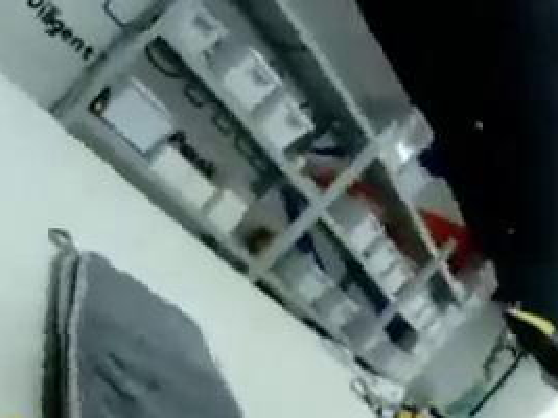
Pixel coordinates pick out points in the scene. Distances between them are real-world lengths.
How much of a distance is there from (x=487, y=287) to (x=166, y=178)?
170.39 inches

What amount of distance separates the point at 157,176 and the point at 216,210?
18.51 inches

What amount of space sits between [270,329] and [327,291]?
2.56 m

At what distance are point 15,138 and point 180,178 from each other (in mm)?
2044

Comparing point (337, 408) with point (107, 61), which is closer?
point (337, 408)

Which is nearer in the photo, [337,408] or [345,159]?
[337,408]

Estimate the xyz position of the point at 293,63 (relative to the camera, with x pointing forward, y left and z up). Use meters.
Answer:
(2.812, -0.092, 0.954)

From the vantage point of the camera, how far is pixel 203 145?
9.649 feet

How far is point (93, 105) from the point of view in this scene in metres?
2.25

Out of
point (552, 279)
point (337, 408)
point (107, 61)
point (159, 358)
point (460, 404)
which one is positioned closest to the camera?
point (159, 358)

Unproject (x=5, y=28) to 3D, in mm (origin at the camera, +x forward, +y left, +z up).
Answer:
(2035, 1559, 1051)

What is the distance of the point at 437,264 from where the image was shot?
12.298 feet

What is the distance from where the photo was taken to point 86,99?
6.769 feet

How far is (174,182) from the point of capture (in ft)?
8.49

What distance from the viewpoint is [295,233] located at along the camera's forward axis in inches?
109.12

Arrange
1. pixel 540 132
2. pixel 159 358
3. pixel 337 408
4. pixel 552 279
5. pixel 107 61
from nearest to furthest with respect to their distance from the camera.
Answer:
pixel 159 358 → pixel 337 408 → pixel 107 61 → pixel 540 132 → pixel 552 279

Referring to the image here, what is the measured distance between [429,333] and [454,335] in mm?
1171

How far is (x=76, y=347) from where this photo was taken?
254mm

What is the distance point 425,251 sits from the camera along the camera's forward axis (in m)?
3.82

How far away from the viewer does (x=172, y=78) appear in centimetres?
266.0

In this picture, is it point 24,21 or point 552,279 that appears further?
point 552,279

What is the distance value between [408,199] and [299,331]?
2.14 meters

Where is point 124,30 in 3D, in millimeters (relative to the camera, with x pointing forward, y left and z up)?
(2396, 923, 1075)
